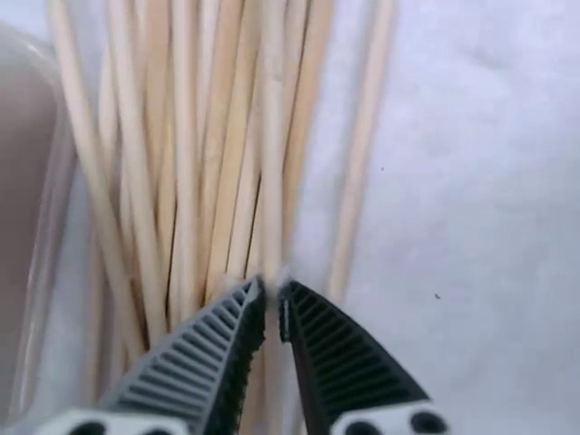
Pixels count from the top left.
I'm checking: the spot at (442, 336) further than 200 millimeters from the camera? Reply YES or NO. NO
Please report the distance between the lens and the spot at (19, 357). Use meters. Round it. 0.16 meters
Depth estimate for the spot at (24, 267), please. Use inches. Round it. 5 inches
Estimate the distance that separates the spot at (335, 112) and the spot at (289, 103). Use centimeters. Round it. 2 centimeters
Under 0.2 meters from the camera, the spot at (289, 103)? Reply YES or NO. YES
